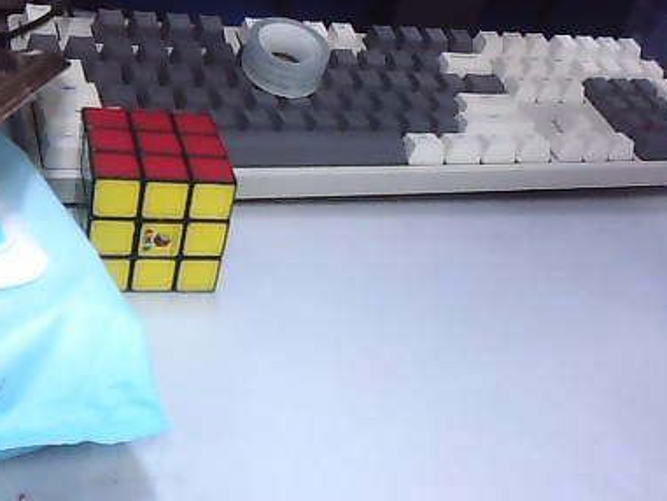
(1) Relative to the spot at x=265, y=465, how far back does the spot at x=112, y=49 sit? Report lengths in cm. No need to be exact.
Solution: Roughly 14 cm
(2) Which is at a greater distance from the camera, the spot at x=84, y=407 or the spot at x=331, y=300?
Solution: The spot at x=331, y=300
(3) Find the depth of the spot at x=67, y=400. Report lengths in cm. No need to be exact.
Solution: Roughly 24 cm
